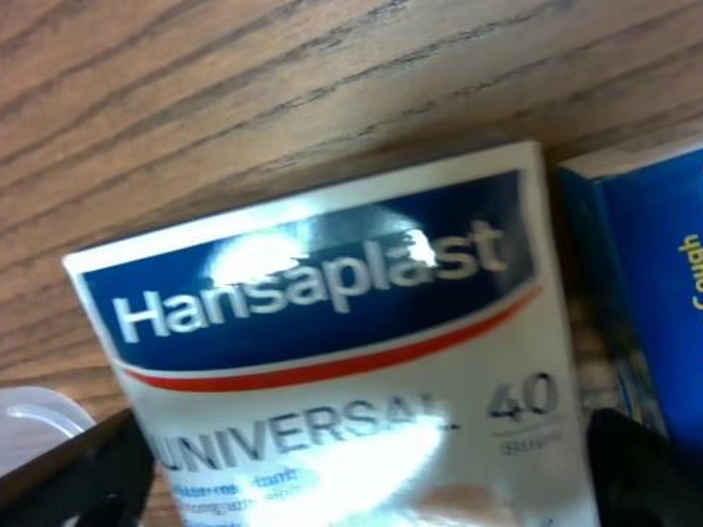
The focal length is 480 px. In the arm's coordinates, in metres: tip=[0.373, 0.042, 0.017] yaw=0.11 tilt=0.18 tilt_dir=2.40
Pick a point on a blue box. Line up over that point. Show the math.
Blue box: pixel (700, 202)
Going straight down, the gripper lands at: (362, 435)
Offset right in the picture ≈ 0.051 m
Offset up in the picture ≈ 0.050 m
Picture right, in the arm's axes = (cos(yaw), sin(yaw)) = (cos(0.11), sin(0.11)) = (0.994, 0.110)
Picture up, in the arm's axes = (-sin(yaw), cos(yaw)) = (-0.110, 0.994)
Move = offset right × picture right + offset up × picture up = 0.051 × (0.994, 0.110) + 0.050 × (-0.110, 0.994) = (0.045, 0.055) m
New position = tip + move = (0.373, 0.042) + (0.045, 0.055) = (0.418, 0.097) m
Distance to move = √(0.045² + 0.055²) = 0.071 m
Lined up to begin with (within 0.02 m)? 0.071 ≥ 0.02, so no
